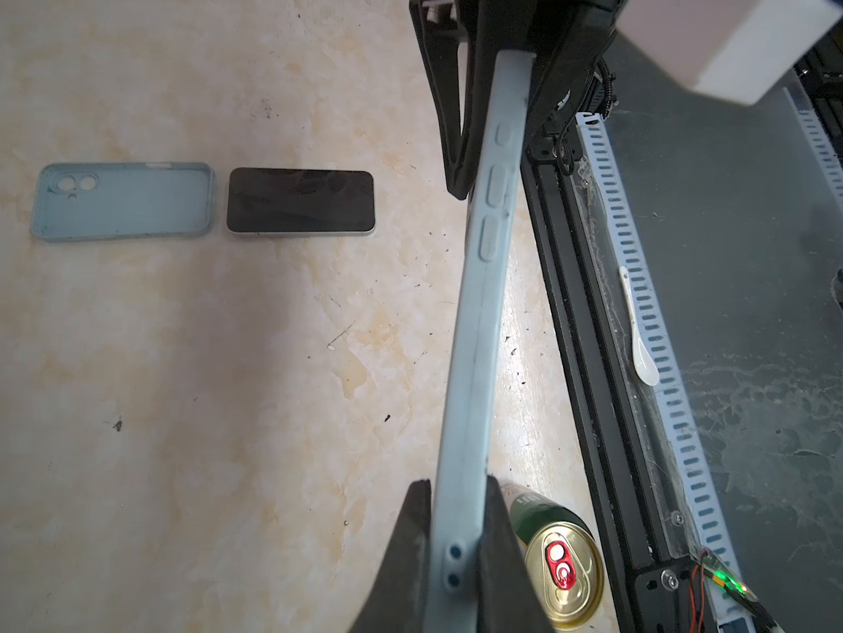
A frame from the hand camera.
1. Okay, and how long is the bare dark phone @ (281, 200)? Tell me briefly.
Roughly 14.8 cm.
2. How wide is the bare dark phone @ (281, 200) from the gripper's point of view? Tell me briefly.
Approximately 7.0 cm.
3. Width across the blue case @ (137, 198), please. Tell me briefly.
The blue case @ (137, 198): about 7.7 cm.
